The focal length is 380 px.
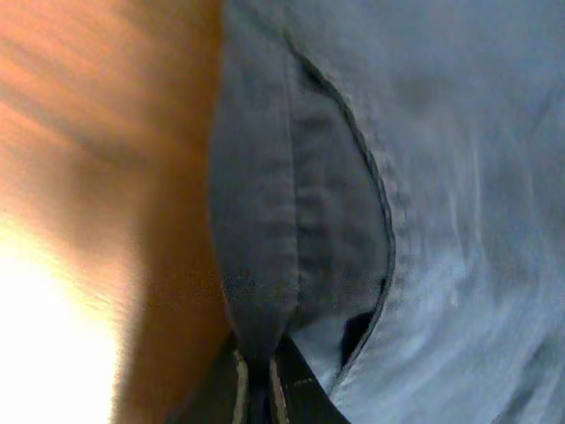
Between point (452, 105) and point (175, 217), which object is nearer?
point (175, 217)

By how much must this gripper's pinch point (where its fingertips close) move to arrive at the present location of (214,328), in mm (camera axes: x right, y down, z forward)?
(-23, 18, 76)

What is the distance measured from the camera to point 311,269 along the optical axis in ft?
0.59

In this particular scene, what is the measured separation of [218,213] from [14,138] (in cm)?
8.4

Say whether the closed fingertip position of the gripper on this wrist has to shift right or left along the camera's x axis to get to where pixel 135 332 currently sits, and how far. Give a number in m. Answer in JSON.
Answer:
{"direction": "left", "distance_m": 0.054}

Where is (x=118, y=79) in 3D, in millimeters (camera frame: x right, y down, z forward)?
(-68, -54, 153)

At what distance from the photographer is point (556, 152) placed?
257mm

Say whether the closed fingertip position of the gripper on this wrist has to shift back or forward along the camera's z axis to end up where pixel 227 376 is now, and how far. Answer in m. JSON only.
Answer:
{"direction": "back", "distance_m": 0.026}

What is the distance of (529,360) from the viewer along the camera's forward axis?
0.25 m

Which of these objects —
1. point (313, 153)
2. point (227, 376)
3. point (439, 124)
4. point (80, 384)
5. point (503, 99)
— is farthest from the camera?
point (503, 99)

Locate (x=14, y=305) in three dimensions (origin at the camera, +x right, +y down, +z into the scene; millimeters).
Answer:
(-102, 36, 137)

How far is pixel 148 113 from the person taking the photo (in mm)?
158

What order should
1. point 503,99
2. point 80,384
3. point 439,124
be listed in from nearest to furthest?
point 80,384
point 439,124
point 503,99

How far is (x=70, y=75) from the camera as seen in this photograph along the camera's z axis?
0.475 feet

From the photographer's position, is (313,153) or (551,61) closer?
(313,153)

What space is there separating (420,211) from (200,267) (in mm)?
118

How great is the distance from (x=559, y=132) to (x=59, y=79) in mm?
289

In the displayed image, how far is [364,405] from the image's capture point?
196mm

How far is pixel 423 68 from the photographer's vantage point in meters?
0.21

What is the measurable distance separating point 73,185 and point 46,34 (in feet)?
0.19

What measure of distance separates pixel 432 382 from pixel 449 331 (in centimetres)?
2.9

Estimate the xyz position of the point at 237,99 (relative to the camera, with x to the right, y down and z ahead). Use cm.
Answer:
(-2.0, -5.0, 16.8)

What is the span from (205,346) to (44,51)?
5.44 inches

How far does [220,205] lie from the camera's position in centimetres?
16.6

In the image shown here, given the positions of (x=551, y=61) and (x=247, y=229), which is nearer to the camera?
(x=247, y=229)

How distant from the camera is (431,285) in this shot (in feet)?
0.68

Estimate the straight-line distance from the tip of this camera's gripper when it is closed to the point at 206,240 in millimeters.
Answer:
80
